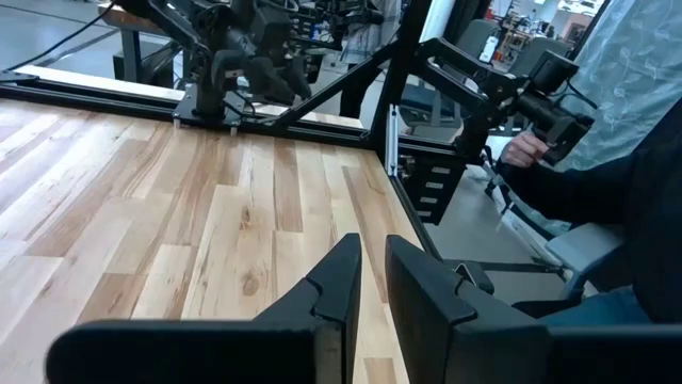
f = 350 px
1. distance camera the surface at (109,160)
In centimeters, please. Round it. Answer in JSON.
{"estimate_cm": 55}
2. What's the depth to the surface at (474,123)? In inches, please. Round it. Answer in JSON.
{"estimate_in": 30}
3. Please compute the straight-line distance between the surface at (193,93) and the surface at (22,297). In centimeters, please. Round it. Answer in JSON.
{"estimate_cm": 57}
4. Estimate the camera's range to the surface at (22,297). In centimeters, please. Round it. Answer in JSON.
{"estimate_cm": 33}
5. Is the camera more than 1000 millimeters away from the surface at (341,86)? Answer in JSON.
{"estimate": false}
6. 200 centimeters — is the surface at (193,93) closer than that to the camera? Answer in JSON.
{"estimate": true}
